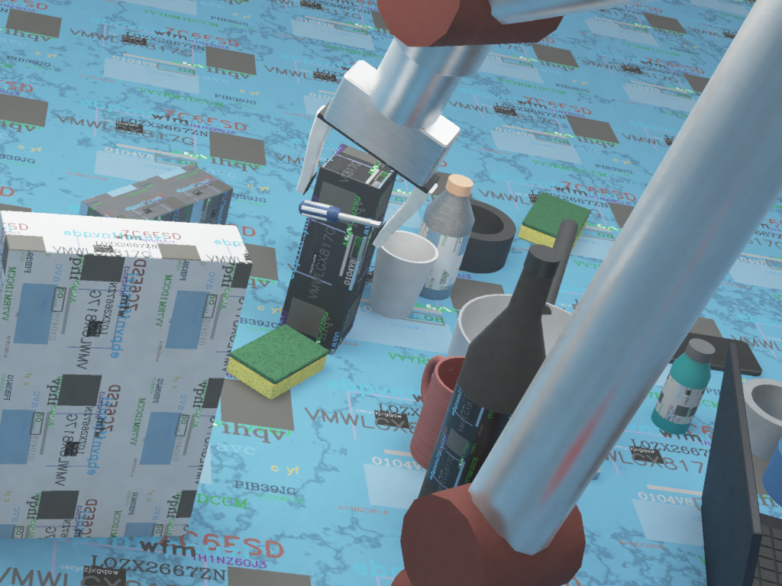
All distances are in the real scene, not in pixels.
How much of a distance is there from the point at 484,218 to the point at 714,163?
0.988 metres

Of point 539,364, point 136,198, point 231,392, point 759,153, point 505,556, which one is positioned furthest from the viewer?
point 136,198

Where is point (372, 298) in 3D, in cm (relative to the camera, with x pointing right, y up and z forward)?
(-2.2, -0.7, 181.6)

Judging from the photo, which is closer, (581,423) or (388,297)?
(581,423)

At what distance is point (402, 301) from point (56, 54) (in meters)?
0.713

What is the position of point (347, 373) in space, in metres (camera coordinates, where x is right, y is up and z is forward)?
(-0.048, -0.087, 1.691)

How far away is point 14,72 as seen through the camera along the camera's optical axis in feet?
6.915

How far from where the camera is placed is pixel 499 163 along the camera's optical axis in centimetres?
226.0

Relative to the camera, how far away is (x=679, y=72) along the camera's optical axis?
2.793 m

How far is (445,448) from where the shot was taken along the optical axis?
4.810ft

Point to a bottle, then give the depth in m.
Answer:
(447, 235), 1.828 m

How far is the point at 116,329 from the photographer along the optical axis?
125.1 centimetres

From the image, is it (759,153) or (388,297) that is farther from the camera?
(388,297)

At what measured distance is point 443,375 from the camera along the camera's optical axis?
5.218ft

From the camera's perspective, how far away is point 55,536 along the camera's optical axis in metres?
1.352

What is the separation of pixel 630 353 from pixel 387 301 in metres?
0.692

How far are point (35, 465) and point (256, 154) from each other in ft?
2.814

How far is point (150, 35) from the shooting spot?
2332 mm
